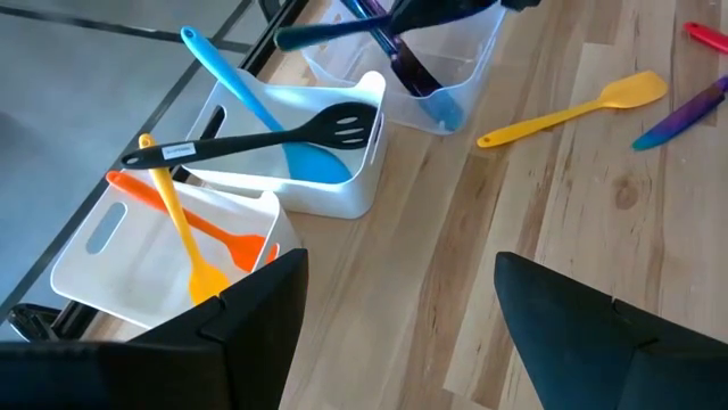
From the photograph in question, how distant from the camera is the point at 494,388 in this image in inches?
11.67

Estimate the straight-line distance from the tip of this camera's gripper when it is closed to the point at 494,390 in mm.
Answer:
245

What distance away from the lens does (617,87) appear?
15.77 inches

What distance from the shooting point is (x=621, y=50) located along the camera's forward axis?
1.402 feet

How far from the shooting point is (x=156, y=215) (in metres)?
0.418

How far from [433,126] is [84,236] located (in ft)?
1.237

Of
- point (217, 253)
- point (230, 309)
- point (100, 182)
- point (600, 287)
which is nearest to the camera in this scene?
point (230, 309)

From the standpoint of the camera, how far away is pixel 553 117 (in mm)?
399

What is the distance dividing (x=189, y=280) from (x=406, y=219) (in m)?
0.228

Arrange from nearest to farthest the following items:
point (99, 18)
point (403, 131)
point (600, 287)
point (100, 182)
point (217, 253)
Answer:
point (600, 287) < point (217, 253) < point (403, 131) < point (100, 182) < point (99, 18)

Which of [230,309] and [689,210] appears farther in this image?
[689,210]

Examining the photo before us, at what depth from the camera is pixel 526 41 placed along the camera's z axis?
464 mm

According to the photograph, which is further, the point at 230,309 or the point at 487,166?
the point at 487,166

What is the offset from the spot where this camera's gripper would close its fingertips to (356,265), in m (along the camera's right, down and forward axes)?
(-0.020, 0.039, 0.260)

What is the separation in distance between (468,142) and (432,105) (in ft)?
0.198

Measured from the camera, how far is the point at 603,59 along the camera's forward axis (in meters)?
0.427

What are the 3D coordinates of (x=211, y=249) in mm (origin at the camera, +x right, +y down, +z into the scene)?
(-159, 43, 377)

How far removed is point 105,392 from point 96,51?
117.06 inches

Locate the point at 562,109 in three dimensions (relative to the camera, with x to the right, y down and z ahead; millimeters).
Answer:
(218, -109, 406)

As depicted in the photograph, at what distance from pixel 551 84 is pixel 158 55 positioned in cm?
236.1

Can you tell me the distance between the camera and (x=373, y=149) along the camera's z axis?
360 mm

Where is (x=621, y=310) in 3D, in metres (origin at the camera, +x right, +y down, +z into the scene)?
(0.048, 0.019, 0.068)

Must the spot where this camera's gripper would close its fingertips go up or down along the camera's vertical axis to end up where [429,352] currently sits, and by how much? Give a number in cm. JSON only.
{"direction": "down", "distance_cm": 10.6}

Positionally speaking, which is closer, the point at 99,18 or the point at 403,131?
the point at 403,131

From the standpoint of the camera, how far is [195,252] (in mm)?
362

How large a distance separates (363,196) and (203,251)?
0.173 meters

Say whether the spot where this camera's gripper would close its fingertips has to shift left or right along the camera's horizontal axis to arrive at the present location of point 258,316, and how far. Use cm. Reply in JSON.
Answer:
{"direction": "left", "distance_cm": 3.1}
